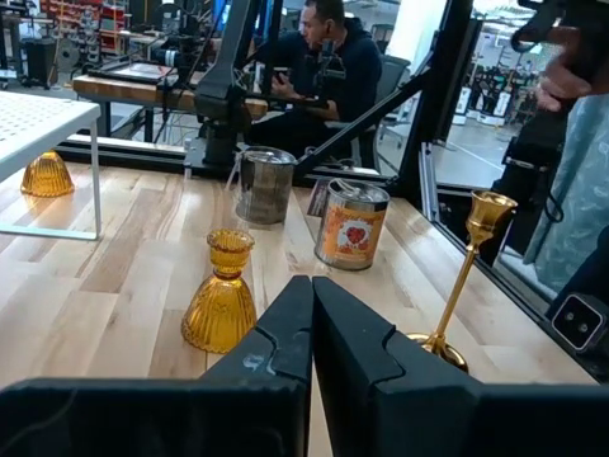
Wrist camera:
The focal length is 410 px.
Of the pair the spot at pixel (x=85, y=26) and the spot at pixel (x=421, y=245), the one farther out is the spot at pixel (x=85, y=26).
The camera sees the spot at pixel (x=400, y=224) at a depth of 70 centimeters.
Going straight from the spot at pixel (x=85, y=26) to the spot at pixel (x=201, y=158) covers 300 centimeters.
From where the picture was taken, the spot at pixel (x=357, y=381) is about 7 centimeters away.
